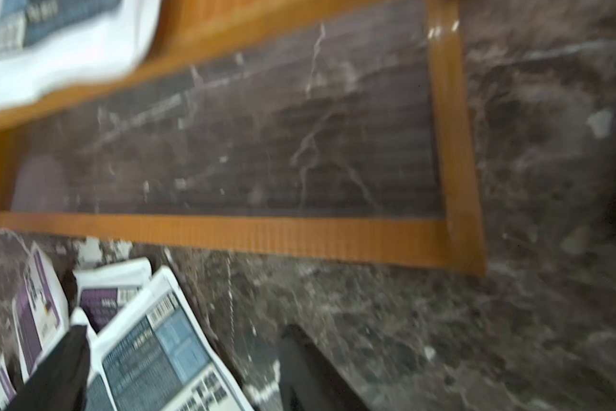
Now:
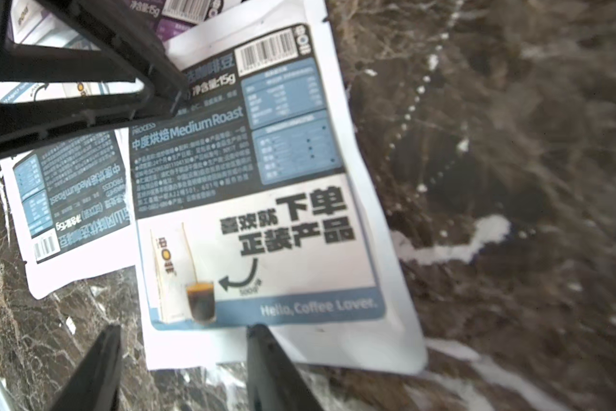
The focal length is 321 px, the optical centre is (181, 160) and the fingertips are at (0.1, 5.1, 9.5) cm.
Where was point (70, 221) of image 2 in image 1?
out of view
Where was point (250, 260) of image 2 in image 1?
out of view
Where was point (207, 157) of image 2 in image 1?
[152, 381]
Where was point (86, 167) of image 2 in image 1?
out of view
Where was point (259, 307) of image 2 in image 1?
out of view
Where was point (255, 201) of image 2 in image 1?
[183, 395]
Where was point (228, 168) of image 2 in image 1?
[168, 385]
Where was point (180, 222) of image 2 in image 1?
out of view
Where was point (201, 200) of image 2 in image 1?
[158, 408]
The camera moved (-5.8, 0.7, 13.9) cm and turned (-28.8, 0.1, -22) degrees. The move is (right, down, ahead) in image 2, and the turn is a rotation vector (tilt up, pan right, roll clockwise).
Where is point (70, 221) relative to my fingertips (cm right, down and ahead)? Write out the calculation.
In image 1: out of view, so can't triangulate
Depth ≈ 17.3 cm
Right of the camera ≈ -6.0 cm
Down from the camera ≈ 3.1 cm
Offset = (right, down, depth) - fingertips = (-6.0, 3.1, 17.3) - (0.1, 5.1, 9.5) = (-6.1, -2.0, 7.8) cm
Between the fingers? no
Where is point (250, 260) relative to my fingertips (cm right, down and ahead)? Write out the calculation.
In image 1: out of view, so can't triangulate
Depth ≈ 11.9 cm
Right of the camera ≈ 2.5 cm
Down from the camera ≈ 3.4 cm
Offset = (right, down, depth) - fingertips = (2.5, 3.4, 11.9) - (0.1, 5.1, 9.5) = (2.4, -1.7, 2.4) cm
Between the fingers? no
